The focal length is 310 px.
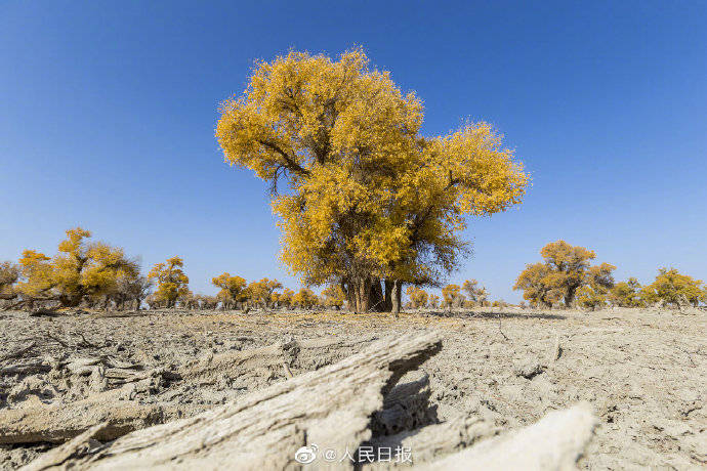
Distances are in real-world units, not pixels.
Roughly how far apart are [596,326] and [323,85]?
1505 centimetres

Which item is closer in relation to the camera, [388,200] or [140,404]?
[140,404]

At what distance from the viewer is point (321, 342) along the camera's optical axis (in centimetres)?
480

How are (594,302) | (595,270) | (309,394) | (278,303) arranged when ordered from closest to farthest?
(309,394), (594,302), (595,270), (278,303)

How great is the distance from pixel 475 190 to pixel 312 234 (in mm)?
8195

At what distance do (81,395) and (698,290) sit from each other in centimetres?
3562

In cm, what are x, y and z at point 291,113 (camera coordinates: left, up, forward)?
(340, 671, 1691)

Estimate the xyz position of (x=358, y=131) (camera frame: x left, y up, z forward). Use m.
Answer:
(-0.21, 4.81, 14.29)

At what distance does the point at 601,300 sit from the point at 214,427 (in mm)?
40669

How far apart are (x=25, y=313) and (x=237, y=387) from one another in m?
21.5

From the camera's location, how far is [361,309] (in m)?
16.4

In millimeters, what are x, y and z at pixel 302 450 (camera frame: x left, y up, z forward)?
(252, -1066, 1533)

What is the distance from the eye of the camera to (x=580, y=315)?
617 inches

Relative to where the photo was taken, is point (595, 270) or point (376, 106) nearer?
point (376, 106)

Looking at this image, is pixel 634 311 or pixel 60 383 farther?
pixel 634 311

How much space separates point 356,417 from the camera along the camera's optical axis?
165 cm

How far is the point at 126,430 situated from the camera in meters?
2.46

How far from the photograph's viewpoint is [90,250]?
941 inches

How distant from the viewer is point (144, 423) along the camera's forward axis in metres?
2.52

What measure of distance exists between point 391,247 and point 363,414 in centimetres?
1223

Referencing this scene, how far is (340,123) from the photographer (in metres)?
14.8

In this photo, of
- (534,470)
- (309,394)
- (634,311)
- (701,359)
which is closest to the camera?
(534,470)

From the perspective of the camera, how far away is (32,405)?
2.93m
